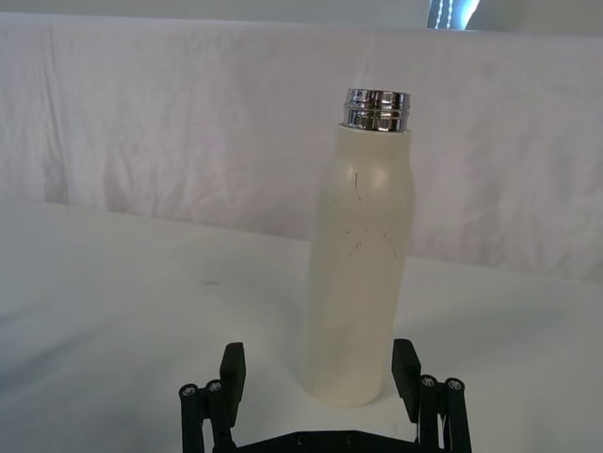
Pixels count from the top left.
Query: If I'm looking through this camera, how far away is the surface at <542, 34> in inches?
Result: It's about 19.1 in away.
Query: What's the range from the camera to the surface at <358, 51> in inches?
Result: The camera is 20.8 in from the surface at <358, 51>.
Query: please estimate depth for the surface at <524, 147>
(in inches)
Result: Looks like 20.8 in.
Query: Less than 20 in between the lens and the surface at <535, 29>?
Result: no
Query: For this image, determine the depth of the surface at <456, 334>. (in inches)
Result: 15.1 in, roughly.
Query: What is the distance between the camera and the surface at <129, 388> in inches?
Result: I'd estimate 11.3 in.
